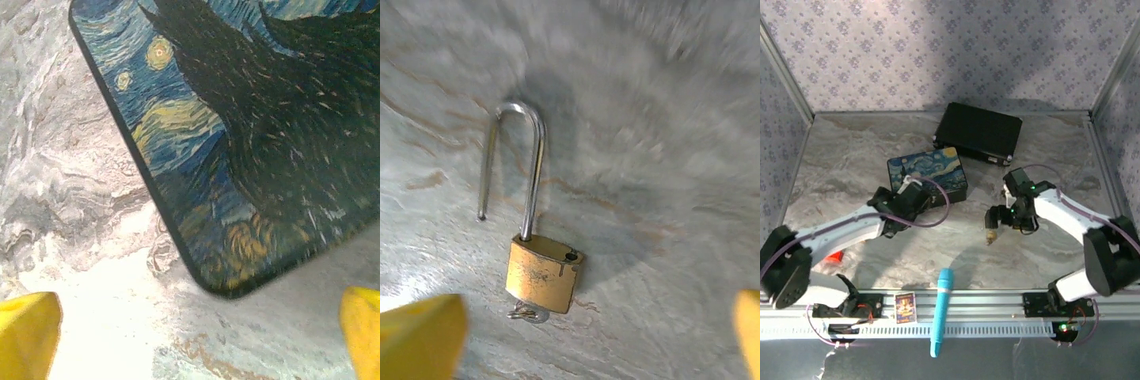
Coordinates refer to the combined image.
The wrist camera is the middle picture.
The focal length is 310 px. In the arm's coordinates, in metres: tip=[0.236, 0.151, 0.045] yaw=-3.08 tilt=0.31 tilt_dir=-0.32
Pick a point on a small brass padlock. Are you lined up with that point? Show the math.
Small brass padlock: at (541, 273)
Where the gripper would land: (624, 253)
Gap right in the picture ≈ -0.030 m
Gap up in the picture ≈ -0.006 m
Picture right, in the arm's axes = (cos(yaw), sin(yaw)) = (cos(-3.08), sin(-3.08)) = (-0.998, -0.062)
Picture up, in the arm's axes = (-sin(yaw), cos(yaw)) = (0.062, -0.998)
Move = gap right × picture right + gap up × picture up = -0.030 × (-0.998, -0.062) + (-0.006) × (0.062, -0.998) = (0.030, 0.008) m
Goal = tip + move = (0.236, 0.151) + (0.030, 0.008) = (0.266, 0.159) m
Distance to move = √(0.030² + 0.008²) = 0.031 m
Lined up (within 0.02 m)? 0.031 ≥ 0.02, so no
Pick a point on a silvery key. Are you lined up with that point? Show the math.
Silvery key: at (527, 313)
Where the gripper would land: (624, 253)
Gap right in the picture ≈ -0.043 m
Gap up in the picture ≈ -0.033 m
Picture right, in the arm's axes = (cos(yaw), sin(yaw)) = (cos(-3.08), sin(-3.08)) = (-0.998, -0.062)
Picture up, in the arm's axes = (-sin(yaw), cos(yaw)) = (0.062, -0.998)
Move = gap right × picture right + gap up × picture up = -0.043 × (-0.998, -0.062) + (-0.033) × (0.062, -0.998) = (0.041, 0.036) m
Goal = tip + move = (0.236, 0.151) + (0.041, 0.036) = (0.277, 0.187) m
Distance to move = √(0.041² + 0.036²) = 0.055 m
Lined up (within 0.02 m)? 0.055 ≥ 0.02, so no
